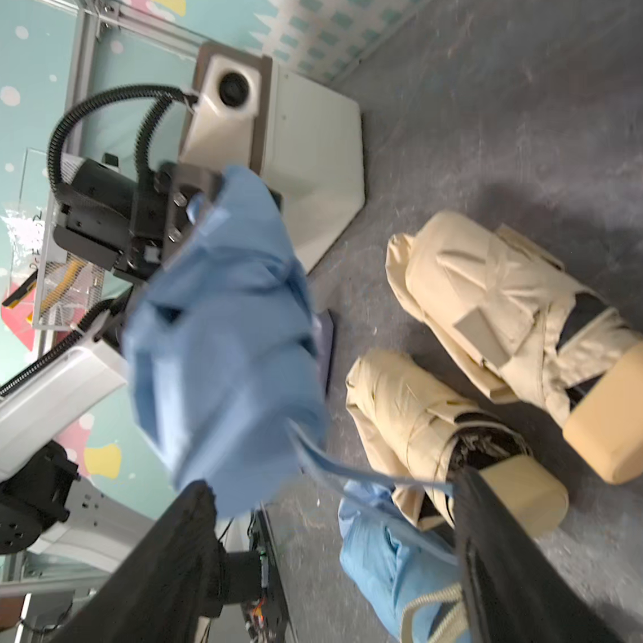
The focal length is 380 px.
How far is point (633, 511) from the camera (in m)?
0.172
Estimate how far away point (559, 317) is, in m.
0.177
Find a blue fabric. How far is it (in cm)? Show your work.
Position in the image: (219, 345)
Edge pixels: (200, 223), (246, 510)
Span in pixels = sqrt((246 - 200)^2 + (510 - 223)^2) = 291 px
Real span: about 9.6 cm
Distance = focal length * real span / span in pixels = 380 * 9.6 / 291 = 12.5 cm
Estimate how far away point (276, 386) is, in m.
0.106
